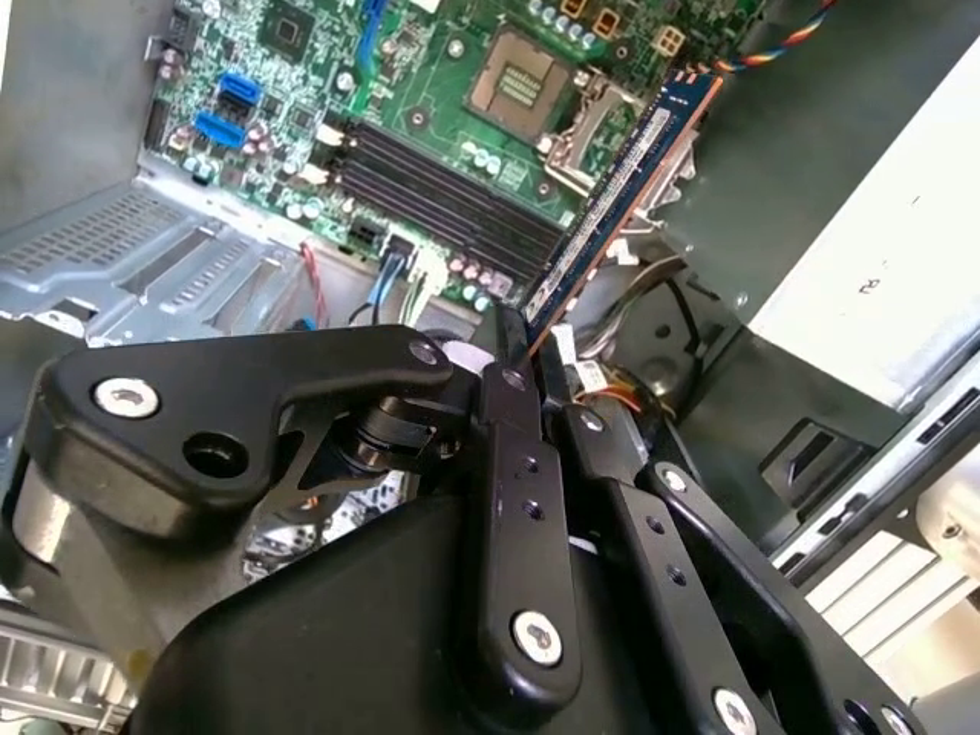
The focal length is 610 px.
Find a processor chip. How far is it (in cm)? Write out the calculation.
Location: (518, 88)
Endpoints: (484, 67), (556, 103)
Apparent size = √((556 − 484)² + (103 − 67)²) = 80 px
True size ≈ 4.0 cm
Distance from the camera = focal length × true size ÷ apparent size = 610 × 4.0 ÷ 80 = 30.5 cm
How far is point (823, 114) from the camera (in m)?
0.224
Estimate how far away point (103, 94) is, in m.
0.258
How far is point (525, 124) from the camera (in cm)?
31.0
